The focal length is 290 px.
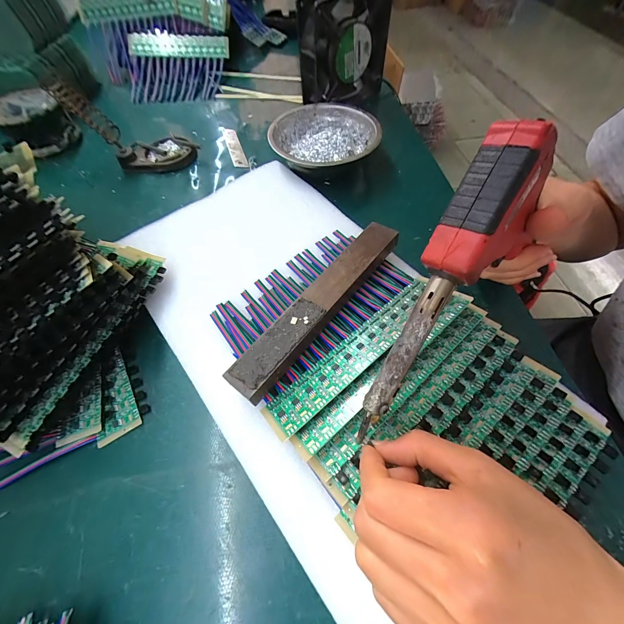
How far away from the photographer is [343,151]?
0.351 m

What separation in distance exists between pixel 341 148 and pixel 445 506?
0.360m

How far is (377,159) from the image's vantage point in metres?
0.365

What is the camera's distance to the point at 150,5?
0.524m

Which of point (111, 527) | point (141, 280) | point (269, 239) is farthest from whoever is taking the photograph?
point (269, 239)

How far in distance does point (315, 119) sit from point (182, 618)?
0.478m

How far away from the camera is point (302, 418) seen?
0.606 ft

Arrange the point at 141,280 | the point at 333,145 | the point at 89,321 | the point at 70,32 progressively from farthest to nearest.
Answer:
the point at 70,32
the point at 333,145
the point at 141,280
the point at 89,321

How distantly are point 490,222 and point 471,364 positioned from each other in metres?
0.106

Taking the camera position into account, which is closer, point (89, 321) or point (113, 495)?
point (113, 495)

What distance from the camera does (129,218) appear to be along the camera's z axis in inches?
13.17

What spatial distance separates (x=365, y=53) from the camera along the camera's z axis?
1.281 ft

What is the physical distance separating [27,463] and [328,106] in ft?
1.518

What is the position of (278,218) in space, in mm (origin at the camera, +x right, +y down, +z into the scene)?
(-35, -96, 299)

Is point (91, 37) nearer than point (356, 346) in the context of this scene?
No

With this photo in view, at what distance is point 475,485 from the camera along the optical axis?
5.10 inches

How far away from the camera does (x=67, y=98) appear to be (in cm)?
35.6

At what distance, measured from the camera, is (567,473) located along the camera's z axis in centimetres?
17.6

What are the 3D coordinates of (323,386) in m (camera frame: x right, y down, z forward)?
(0.008, 0.051, 0.197)

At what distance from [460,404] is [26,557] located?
29.2cm

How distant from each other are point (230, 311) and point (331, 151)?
23.6 cm

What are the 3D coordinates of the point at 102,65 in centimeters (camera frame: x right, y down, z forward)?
(-37.5, -44.2, 52.3)
